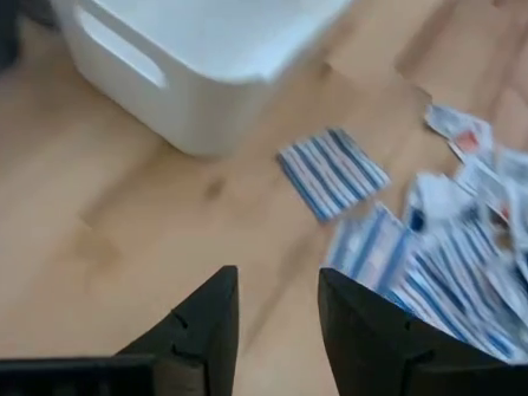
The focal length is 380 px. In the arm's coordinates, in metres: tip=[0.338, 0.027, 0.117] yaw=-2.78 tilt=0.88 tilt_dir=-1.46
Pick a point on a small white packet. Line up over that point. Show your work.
Small white packet: at (520, 164)
Spot straight below the gripper: (205, 348)
Offset right in the image ≈ 0.249 m
Offset up in the image ≈ 0.151 m
Image right, in the arm's axes = (cos(yaw), sin(yaw)) = (cos(-2.78), sin(-2.78)) = (-0.935, -0.354)
Image up, in the arm's axes = (-sin(yaw), cos(yaw)) = (0.354, -0.935)
Move = offset right * image right + offset up * image up = 0.249 * (-0.935, -0.354) + 0.151 * (0.354, -0.935) = (-0.179, -0.229) m
New position = tip + move = (0.338, 0.027) + (-0.179, -0.229) = (0.159, -0.202) m
Length of the move = sqrt((-0.179)^2 + (-0.229)^2) = 0.291 m
Lined up before moving (within 0.02 m)? 0.291 >= 0.02, so no
